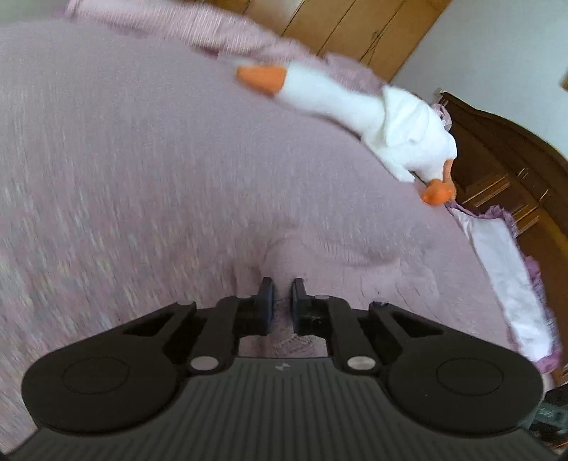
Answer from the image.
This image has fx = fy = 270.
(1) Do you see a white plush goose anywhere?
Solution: yes
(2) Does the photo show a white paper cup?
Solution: no
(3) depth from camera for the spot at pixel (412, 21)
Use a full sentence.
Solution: The z-distance from the camera to the spot at pixel (412, 21) is 201.3 centimeters.
